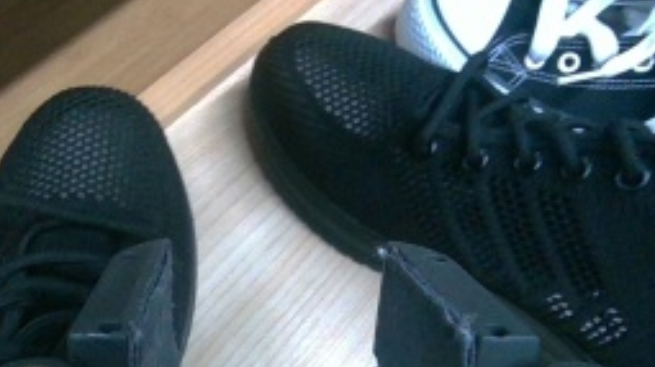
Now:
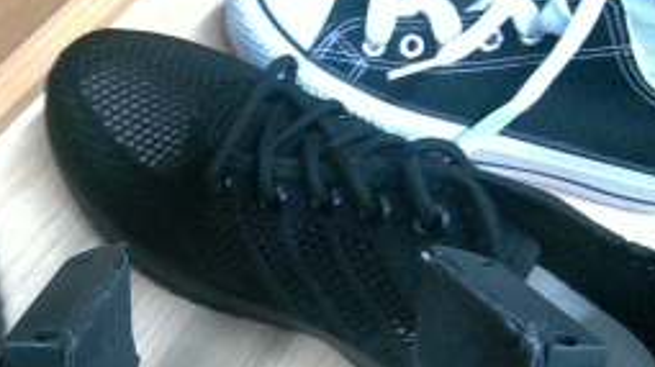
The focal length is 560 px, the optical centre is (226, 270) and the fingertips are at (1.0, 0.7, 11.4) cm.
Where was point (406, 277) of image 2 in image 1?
[596, 228]
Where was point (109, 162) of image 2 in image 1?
[315, 127]
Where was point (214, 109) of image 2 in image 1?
[417, 89]
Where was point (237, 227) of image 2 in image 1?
[435, 184]
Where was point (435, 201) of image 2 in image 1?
[640, 160]
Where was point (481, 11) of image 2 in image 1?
[639, 36]
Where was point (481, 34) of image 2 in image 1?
[638, 56]
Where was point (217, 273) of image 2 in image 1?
[400, 228]
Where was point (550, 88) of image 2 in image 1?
out of view
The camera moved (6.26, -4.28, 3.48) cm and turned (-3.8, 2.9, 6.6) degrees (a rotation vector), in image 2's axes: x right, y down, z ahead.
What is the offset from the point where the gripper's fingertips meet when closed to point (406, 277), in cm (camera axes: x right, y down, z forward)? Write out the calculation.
Same point in image 1: (596, 228)
Lens distortion: small
With the camera's turn undone = (596, 228) rotated by (3.8, -2.9, -6.6) degrees = (551, 152)
Parallax in x = 551 - 406 = 145 px
Pixels from centre = 551 - 226 = 325 px
Depth = (focal length * move right - pixels from centre * move ahead) / parallax = (560 * 6.26 - 325 * 3.48) / 145 = (3505.6 - 1131) / 145 = 2374.6 / 145 = 16.4 cm
Right of the camera = (x - centre x) * depth / focal length = (406 - 226) * 16.4 / 560 = 5.3 cm
Down from the camera = (y - centre y) * depth / focal length = (277 - 270) * 16.4 / 560 = 0.2 cm
From the fingertips = (right, down, depth) - fingertips = (5.3, 0.2, 16.4) - (1.0, 0.7, 11.4) = (4.3, -0.5, 5.0) cm
Between the fingers? no
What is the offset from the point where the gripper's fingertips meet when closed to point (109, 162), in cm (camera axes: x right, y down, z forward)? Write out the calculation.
Same point in image 1: (315, 127)
Lens distortion: small
With the camera's turn undone = (315, 127) rotated by (3.8, -2.9, -6.6) degrees = (268, 80)
Parallax in x = 268 - 109 = 159 px
Pixels from centre = 268 - 226 = 42 px
Depth = (focal length * move right - pixels from centre * move ahead) / parallax = (560 * 6.26 - 42 * 3.48) / 159 = (3505.6 - 146.16) / 159 = 3359.44 / 159 = 21.1 cm
Right of the camera = (x - centre x) * depth / focal length = (109 - 226) * 21.1 / 560 = -4.4 cm
Down from the camera = (y - centre y) * depth / focal length = (162 - 270) * 21.1 / 560 = -4.1 cm
From the fingertips = (right, down, depth) - fingertips = (-4.4, -4.1, 21.1) - (1.0, 0.7, 11.4) = (-5.4, -4.8, 9.7) cm
Between the fingers? no
